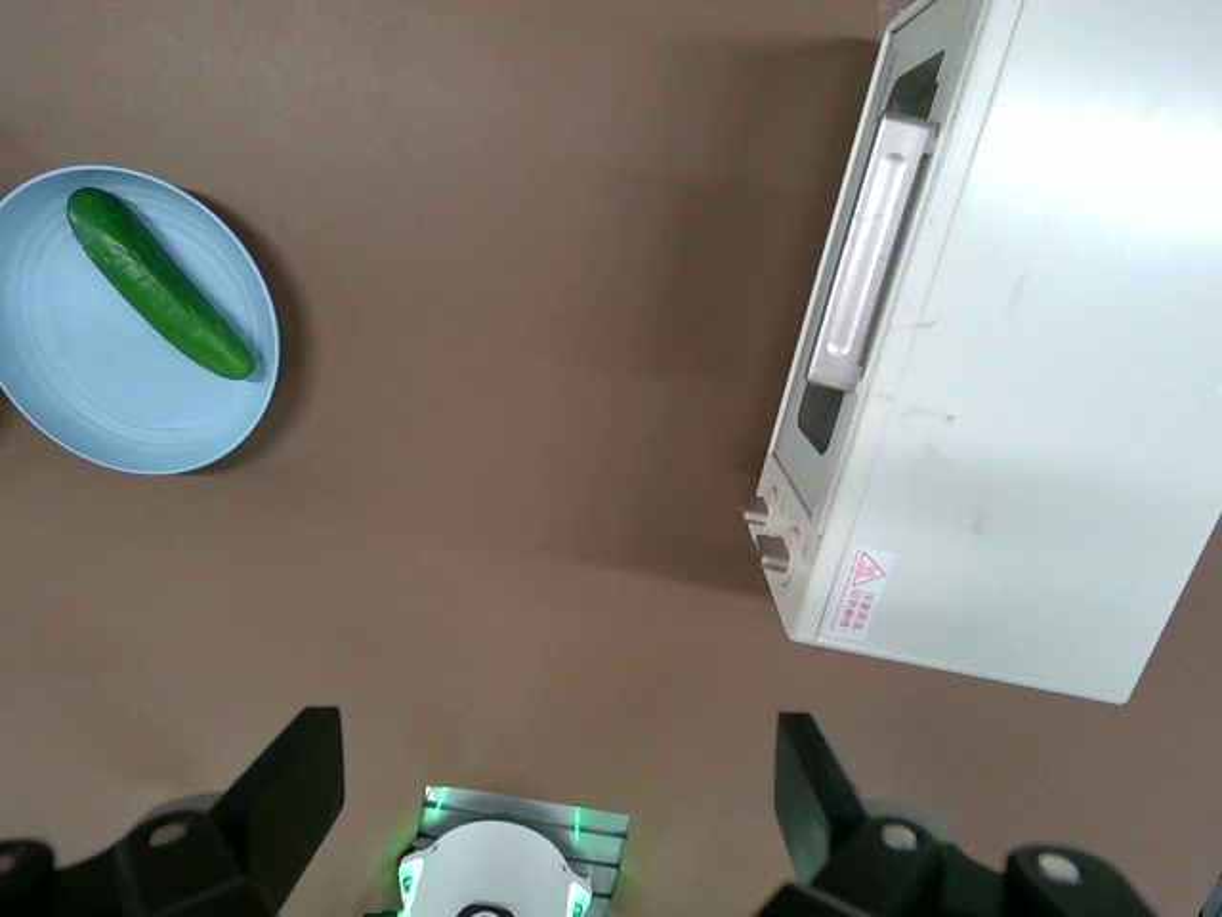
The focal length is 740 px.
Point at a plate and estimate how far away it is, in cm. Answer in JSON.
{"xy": [90, 373], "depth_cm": 56.9}
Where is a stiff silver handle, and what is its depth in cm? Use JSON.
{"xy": [902, 142], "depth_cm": 34.9}
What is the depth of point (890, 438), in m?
0.376
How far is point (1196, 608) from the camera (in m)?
0.633
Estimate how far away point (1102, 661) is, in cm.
41.4
